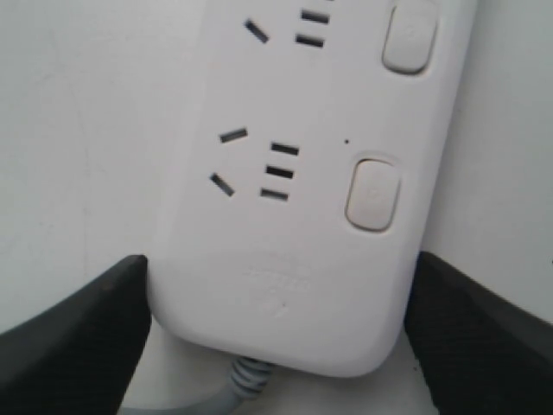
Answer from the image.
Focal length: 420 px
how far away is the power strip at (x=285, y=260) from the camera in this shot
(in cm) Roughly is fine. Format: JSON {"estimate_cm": 11}
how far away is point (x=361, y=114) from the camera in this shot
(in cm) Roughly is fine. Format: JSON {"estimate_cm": 11}
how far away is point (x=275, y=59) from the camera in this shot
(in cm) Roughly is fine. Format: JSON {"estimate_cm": 11}
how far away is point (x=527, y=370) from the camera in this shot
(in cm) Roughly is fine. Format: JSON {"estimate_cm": 7}
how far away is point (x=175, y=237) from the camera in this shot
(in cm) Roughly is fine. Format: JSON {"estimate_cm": 11}
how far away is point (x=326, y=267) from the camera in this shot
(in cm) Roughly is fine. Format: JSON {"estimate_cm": 11}
